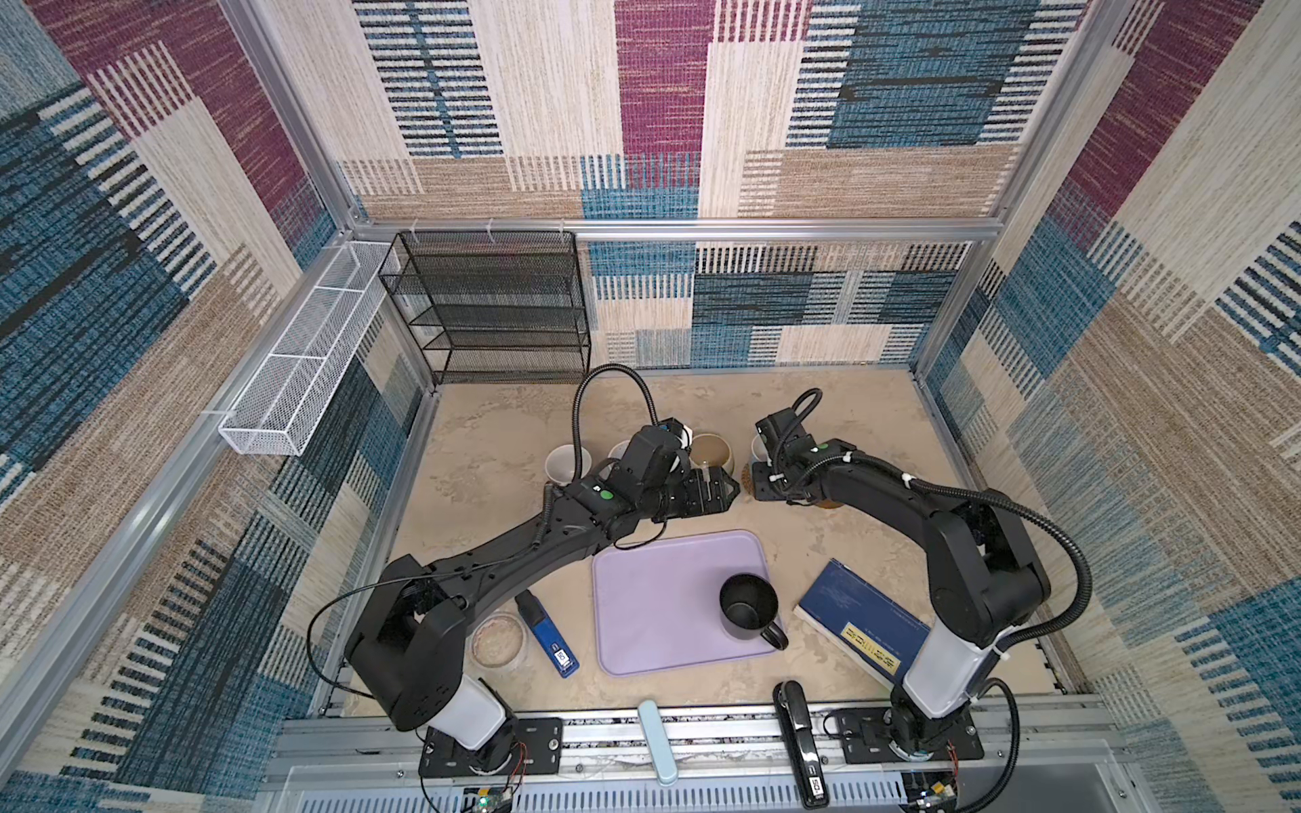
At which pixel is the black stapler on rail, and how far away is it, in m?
(788, 696), 0.743 m
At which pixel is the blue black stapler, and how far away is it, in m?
(561, 648), 0.799 m
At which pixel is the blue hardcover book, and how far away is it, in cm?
(848, 612), 85.9 cm
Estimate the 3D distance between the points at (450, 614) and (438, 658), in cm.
3.5
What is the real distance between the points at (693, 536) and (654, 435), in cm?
37.7
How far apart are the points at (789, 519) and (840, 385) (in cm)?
38.8
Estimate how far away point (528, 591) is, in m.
0.841
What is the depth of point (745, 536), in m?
0.947
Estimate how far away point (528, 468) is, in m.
1.066
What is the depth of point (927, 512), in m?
0.523
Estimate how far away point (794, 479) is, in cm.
70.6
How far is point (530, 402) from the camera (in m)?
1.180
